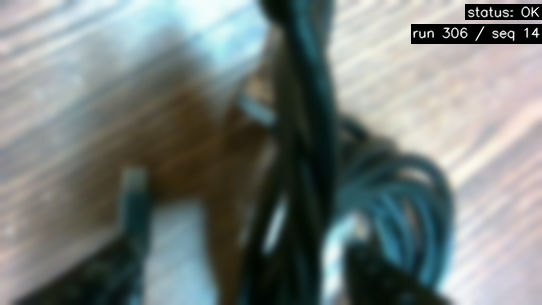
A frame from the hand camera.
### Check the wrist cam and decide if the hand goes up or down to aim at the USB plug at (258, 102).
Move up in the image.

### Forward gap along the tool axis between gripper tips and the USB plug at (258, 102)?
1.1 inches forward.

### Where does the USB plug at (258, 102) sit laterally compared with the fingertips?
0.2 inches right.

